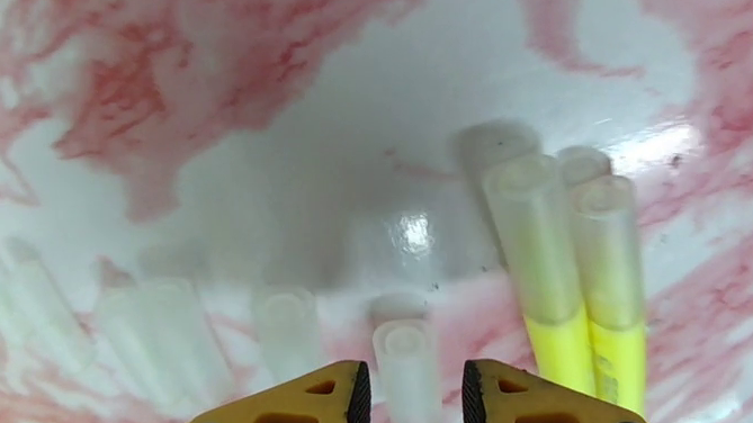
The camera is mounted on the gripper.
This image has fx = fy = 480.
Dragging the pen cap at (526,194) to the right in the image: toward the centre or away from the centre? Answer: away from the centre
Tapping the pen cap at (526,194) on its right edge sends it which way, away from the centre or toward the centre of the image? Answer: toward the centre
